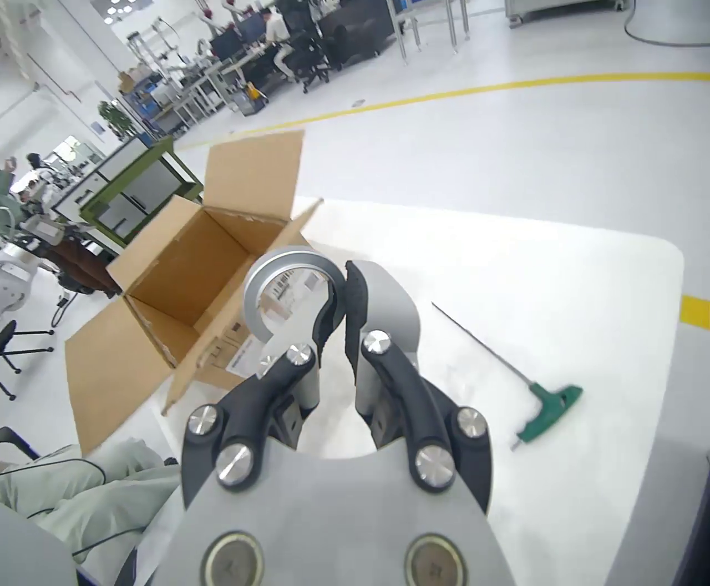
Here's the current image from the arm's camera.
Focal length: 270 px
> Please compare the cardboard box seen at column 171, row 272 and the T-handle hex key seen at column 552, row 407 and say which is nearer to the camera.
the T-handle hex key
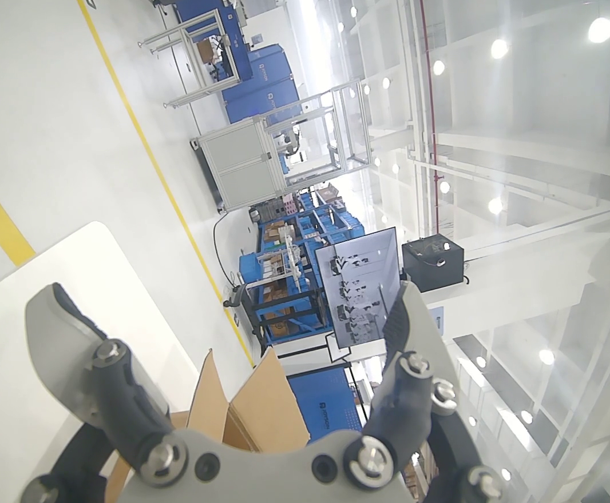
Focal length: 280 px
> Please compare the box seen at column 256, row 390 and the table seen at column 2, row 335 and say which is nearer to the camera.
the table
